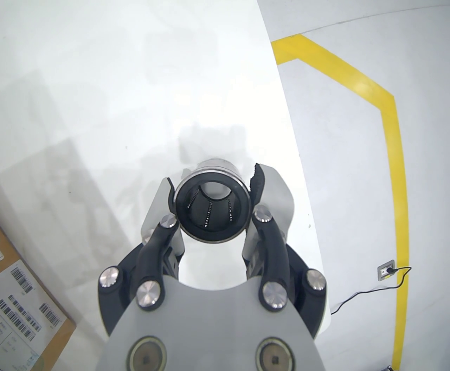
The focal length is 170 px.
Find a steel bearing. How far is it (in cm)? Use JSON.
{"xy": [212, 215], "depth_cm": 12.4}
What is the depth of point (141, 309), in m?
0.053
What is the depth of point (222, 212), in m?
0.127
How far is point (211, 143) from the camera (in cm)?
17.1
